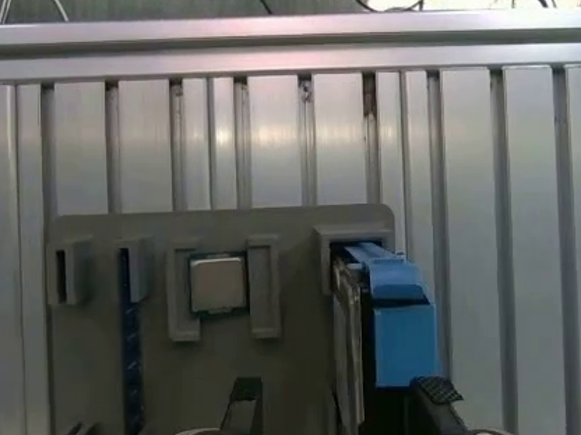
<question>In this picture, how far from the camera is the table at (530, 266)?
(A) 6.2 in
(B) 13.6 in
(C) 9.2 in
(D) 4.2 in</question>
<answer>(B) 13.6 in</answer>
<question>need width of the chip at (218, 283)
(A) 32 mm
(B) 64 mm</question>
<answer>(A) 32 mm</answer>
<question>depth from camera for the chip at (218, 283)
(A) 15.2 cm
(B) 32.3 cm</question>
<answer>(B) 32.3 cm</answer>
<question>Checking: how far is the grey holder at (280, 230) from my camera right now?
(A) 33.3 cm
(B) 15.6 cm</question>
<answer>(A) 33.3 cm</answer>
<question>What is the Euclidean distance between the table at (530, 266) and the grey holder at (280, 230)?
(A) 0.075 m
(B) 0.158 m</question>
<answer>(B) 0.158 m</answer>
